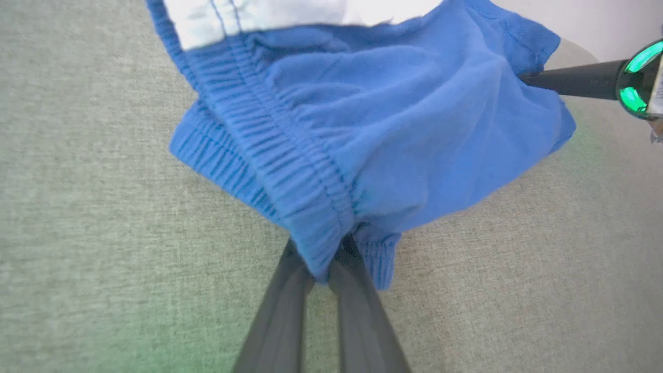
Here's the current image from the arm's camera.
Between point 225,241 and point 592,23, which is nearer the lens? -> point 225,241
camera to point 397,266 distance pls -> about 4.8 inches
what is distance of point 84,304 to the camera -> about 3.2 inches
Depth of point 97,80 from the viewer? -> about 4.2 inches
